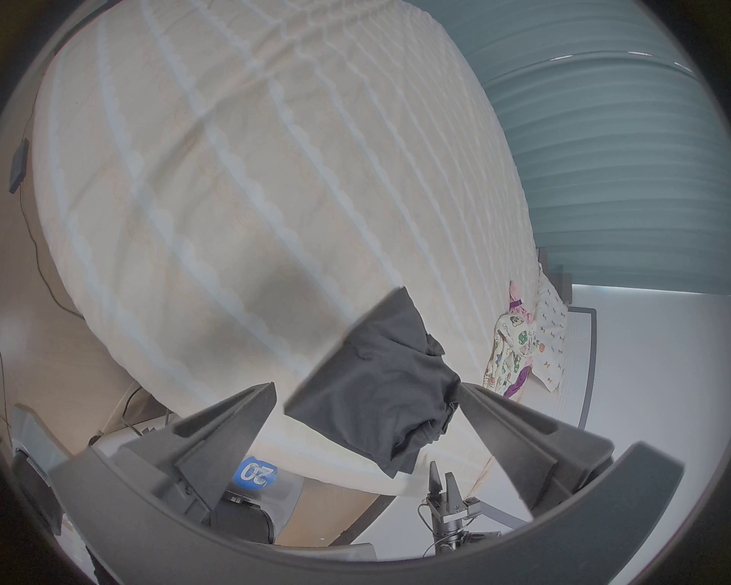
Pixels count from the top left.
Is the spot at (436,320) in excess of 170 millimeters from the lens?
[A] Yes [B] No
A
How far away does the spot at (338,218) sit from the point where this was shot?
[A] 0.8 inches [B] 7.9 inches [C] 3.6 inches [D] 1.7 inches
B
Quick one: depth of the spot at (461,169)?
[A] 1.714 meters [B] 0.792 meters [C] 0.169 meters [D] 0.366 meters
D
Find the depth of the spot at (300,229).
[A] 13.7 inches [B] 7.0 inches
B
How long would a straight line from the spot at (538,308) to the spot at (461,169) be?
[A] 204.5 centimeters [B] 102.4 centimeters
B
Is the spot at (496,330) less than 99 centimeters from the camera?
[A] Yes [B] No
A
